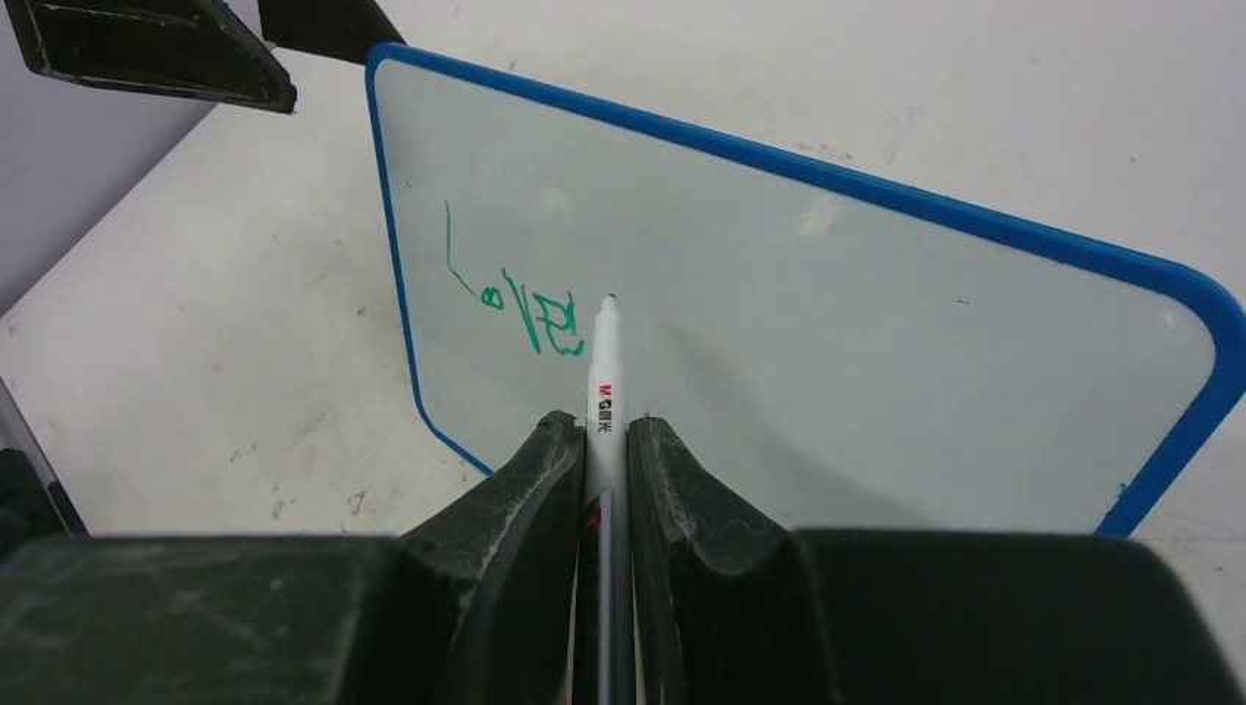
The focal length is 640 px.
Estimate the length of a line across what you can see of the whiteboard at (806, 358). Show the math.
Actual size ≈ 29.8 cm
Edges: (391, 243), (1184, 463)
Size in the image = √((1184 − 391)² + (463 − 243)²) = 823 px
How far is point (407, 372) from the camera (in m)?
0.426
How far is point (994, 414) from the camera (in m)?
0.158
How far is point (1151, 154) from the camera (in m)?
0.339
